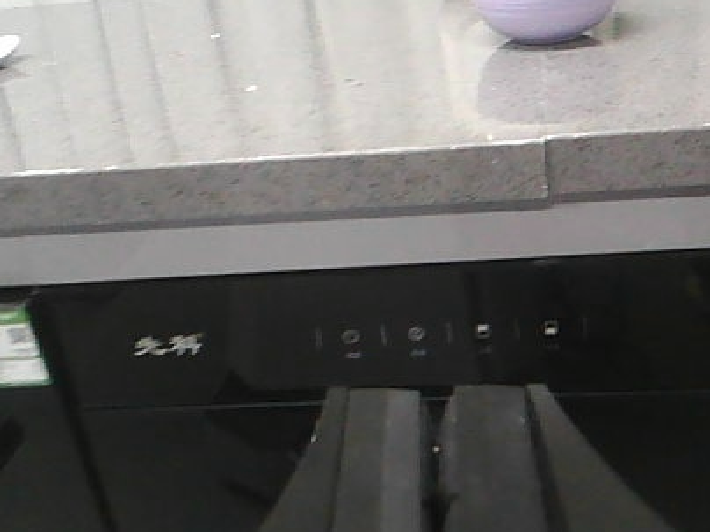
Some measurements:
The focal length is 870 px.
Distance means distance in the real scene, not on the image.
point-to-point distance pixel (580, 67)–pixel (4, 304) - 45.4 cm.
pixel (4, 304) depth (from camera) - 65.3 cm.
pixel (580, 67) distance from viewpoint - 63.5 cm.
